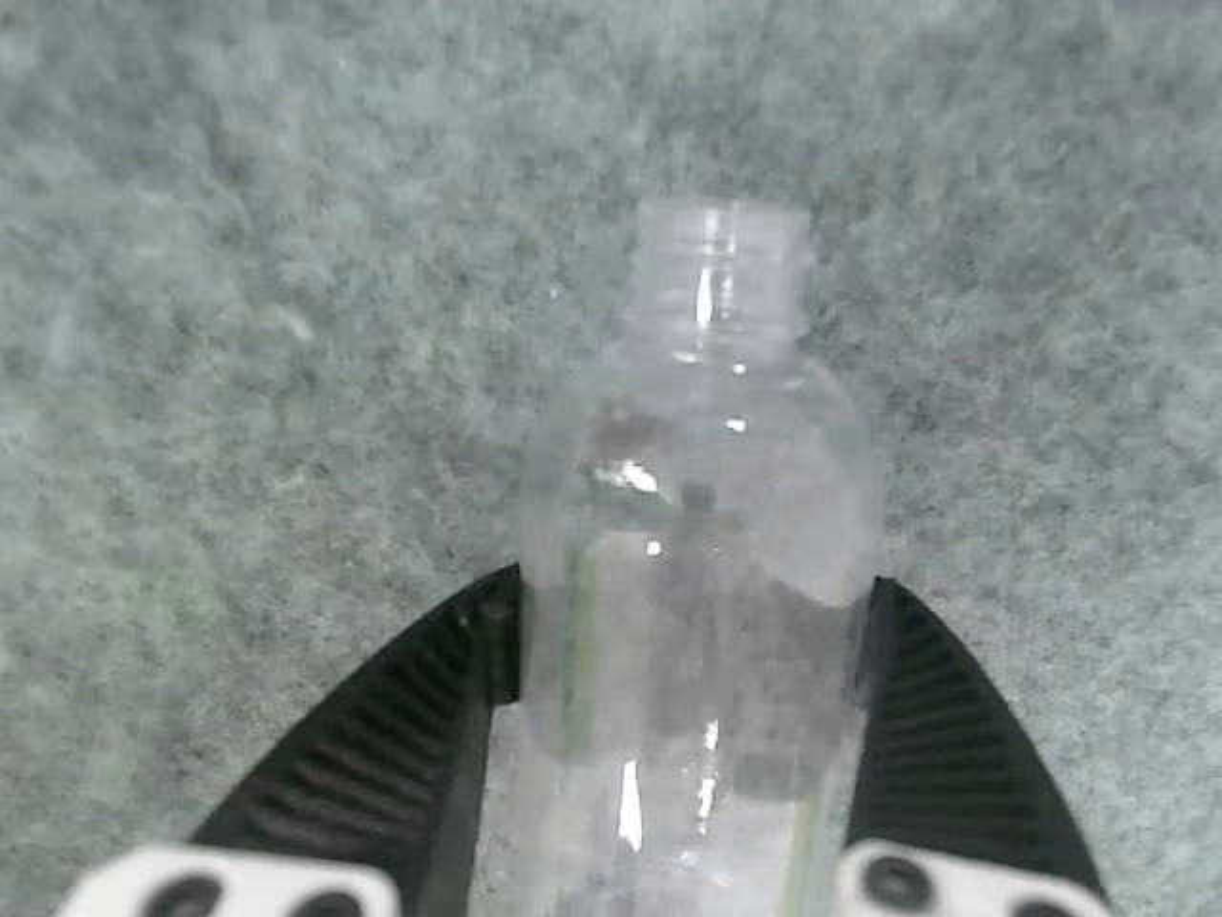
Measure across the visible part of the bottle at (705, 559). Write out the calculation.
True size ~ 5.2 cm
Opposite edges: (522, 558), (879, 560)
Apparent size = sqrt((879 - 522)**2 + (560 - 558)**2) = 357 px
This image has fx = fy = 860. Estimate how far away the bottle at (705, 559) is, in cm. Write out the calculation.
Distance from the camera = focal length * true size / apparent size = 860 * 5.2 / 357 = 12.5 cm
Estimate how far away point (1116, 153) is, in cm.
11.4
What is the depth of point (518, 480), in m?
0.122
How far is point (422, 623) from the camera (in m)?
0.114
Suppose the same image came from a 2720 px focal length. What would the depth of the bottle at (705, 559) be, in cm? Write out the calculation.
Distance from the camera = focal length * true size / apparent size = 2720 * 5.2 / 357 = 39.6 cm
